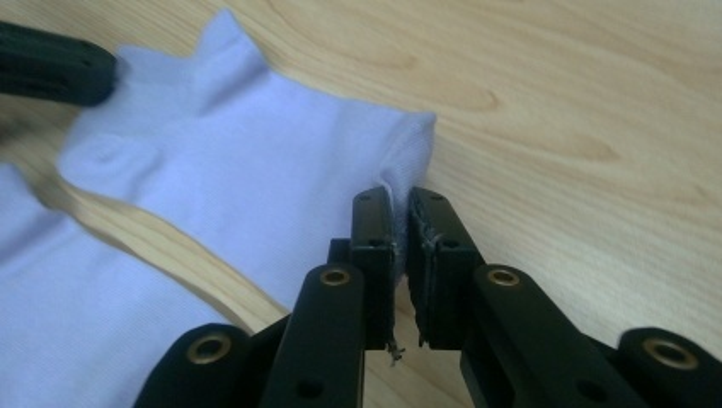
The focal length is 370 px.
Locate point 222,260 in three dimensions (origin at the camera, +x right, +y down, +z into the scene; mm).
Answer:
(-53, 22, 141)

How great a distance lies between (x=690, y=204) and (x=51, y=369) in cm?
23.6

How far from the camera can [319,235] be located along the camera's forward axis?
0.465ft

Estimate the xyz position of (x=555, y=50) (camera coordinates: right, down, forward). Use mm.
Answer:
(89, -70, 168)

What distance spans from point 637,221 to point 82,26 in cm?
27.7

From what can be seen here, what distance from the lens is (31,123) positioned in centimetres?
17.3

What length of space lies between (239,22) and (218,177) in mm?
88

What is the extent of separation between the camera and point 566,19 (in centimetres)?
17.5

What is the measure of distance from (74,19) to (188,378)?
232 mm

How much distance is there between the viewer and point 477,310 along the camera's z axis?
0.066m

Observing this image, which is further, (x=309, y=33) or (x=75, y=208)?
(x=309, y=33)

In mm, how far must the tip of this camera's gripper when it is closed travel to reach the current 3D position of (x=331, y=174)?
48

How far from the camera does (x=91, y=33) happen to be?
19.3 cm

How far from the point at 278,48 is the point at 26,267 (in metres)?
0.139

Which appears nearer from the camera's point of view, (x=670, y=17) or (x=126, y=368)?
(x=126, y=368)

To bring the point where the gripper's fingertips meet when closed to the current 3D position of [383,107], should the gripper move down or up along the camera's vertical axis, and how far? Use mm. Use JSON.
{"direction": "up", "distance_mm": 48}

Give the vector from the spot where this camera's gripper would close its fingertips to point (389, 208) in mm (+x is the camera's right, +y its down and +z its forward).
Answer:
(-2, -5, -24)

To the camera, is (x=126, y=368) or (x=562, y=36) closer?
(x=126, y=368)

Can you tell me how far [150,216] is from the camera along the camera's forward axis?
15.0 cm

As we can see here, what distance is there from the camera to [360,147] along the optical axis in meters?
0.153

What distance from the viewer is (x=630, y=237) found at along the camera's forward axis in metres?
0.134

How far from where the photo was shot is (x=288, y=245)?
141mm

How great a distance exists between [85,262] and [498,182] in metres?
0.161

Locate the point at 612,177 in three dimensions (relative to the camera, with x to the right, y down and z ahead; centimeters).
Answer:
(9.8, -1.0, 14.3)

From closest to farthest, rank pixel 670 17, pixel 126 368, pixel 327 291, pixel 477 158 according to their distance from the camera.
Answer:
pixel 327 291 → pixel 126 368 → pixel 477 158 → pixel 670 17

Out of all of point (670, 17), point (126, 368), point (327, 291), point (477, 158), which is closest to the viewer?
point (327, 291)

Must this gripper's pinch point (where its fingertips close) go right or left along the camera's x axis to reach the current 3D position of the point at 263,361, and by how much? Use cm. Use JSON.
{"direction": "left", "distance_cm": 2.5}
